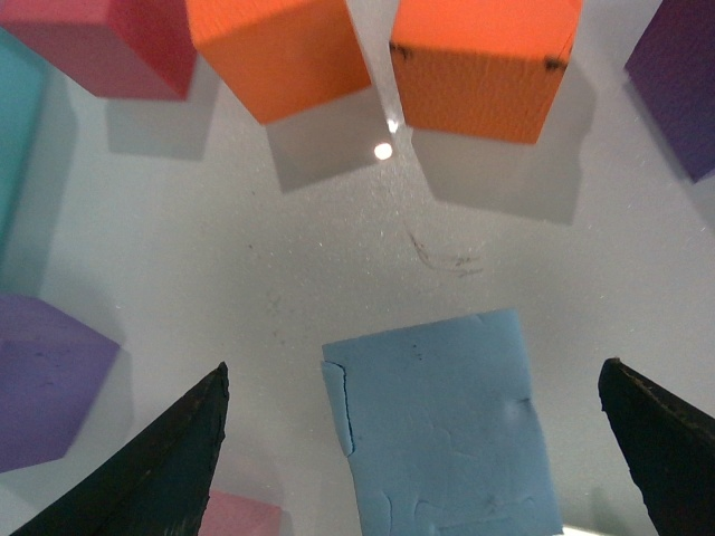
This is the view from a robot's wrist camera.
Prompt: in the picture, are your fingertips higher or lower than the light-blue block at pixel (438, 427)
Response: higher

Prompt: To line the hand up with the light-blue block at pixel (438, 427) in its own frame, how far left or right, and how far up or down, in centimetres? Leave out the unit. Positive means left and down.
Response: [-1.4, 2.7]

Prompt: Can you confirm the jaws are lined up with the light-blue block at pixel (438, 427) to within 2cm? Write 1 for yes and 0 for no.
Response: 0

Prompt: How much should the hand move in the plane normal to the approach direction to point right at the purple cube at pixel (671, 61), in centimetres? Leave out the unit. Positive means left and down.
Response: [-10.8, -5.6]

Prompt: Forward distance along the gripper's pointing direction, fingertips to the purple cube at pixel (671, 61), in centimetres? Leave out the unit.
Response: 10.5

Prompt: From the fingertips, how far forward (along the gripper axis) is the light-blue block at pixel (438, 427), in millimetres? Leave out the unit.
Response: 8

